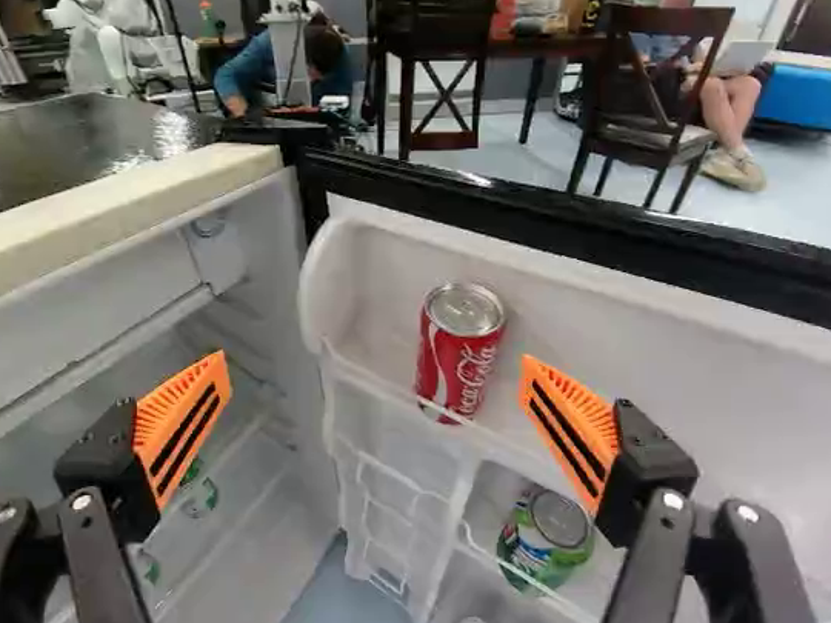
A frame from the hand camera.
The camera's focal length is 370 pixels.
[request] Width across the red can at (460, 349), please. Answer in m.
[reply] I'd estimate 0.050 m.
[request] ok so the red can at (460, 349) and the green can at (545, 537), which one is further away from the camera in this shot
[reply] the green can
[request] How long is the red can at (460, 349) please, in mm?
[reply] Roughly 103 mm at its longest.
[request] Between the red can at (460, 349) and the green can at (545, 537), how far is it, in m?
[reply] 0.200 m
